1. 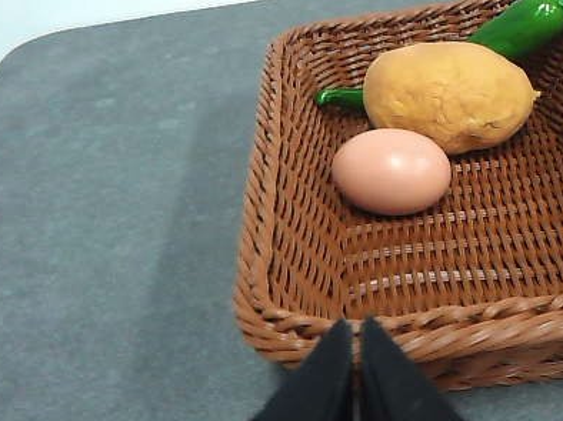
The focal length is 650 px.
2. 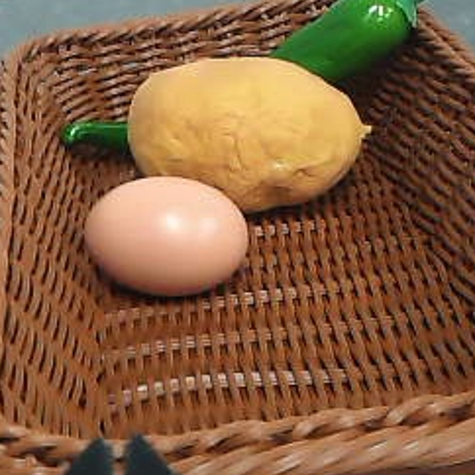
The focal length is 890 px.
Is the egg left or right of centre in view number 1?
Right.
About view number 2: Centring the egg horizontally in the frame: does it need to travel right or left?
Right.
